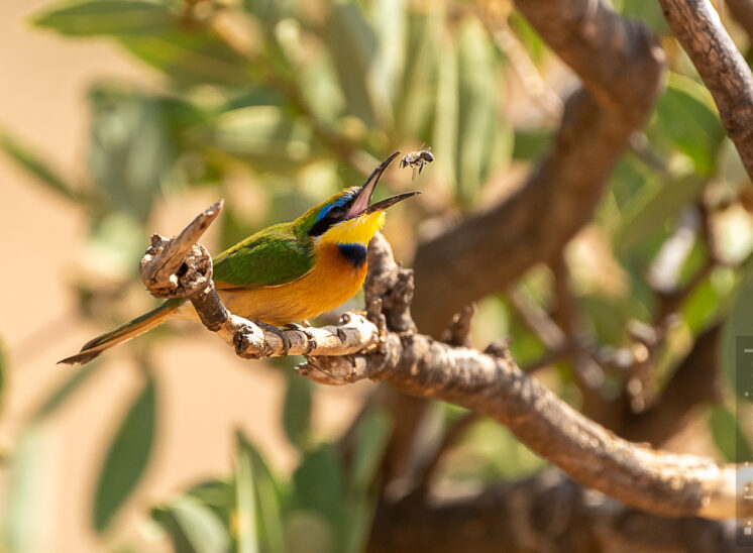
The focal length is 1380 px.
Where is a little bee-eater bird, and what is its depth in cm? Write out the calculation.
Position in the image: (284, 266)
Edge pixels: (69, 363), (414, 194)
Apparent span = √((414 - 69)² + (363 - 194)²) = 384 px
Physical span ≈ 14.8 cm
Depth = focal length × physical span / apparent span = 1380 × 14.8 / 384 = 53.2 cm
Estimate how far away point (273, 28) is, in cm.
76.3
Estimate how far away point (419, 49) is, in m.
0.774
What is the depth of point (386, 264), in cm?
53.1
